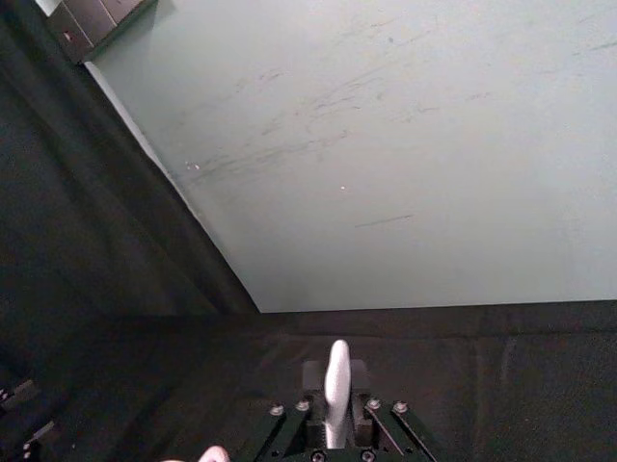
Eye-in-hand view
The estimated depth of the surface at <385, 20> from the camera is 0.55 m.
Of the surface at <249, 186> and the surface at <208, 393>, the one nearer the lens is the surface at <208, 393>.
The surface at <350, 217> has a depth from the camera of 0.78 m.
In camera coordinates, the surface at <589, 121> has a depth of 0.52 m.
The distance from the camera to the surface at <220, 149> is 0.82 m.
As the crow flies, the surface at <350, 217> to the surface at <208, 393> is 0.44 m.
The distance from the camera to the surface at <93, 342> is 0.77 m.
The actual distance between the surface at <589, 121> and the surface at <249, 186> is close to 0.62 m.
